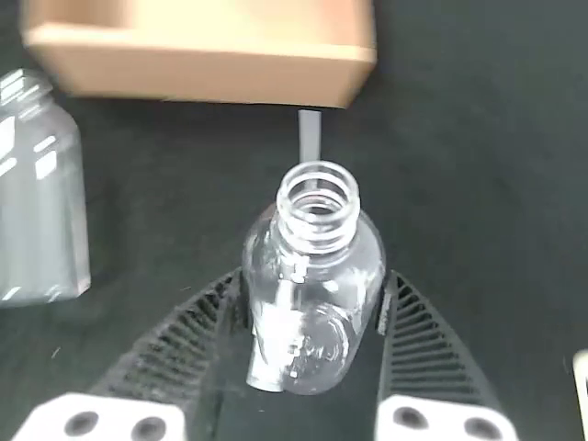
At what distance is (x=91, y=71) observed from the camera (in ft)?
0.68

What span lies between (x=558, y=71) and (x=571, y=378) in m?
0.19

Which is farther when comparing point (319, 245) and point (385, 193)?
point (385, 193)

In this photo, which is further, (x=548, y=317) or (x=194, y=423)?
(x=548, y=317)

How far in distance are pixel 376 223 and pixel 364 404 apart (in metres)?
0.10

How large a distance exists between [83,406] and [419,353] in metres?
0.07

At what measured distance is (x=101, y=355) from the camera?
0.21 metres

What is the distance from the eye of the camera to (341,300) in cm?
12.0

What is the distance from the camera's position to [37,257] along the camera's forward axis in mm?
192

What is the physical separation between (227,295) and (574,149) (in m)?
0.25

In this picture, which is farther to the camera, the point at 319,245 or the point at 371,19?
the point at 371,19

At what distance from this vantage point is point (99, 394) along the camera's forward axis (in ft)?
0.27

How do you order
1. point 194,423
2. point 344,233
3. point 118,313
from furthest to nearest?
point 118,313 → point 344,233 → point 194,423

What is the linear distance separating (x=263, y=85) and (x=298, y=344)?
140 mm

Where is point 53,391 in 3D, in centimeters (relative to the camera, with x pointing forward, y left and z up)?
(20.1, 11.3, -8.5)

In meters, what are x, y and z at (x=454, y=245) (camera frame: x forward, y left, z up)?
(0.242, -0.095, -0.018)

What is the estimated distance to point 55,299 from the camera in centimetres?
20.6

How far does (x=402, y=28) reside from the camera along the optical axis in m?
0.26

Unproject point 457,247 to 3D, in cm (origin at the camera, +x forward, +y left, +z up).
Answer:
(24.2, -9.8, -1.9)

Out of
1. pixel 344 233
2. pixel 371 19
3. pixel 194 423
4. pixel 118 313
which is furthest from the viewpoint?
pixel 371 19

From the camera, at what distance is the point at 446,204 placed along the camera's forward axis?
245mm

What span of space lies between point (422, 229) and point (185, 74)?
0.15m

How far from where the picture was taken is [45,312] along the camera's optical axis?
206mm
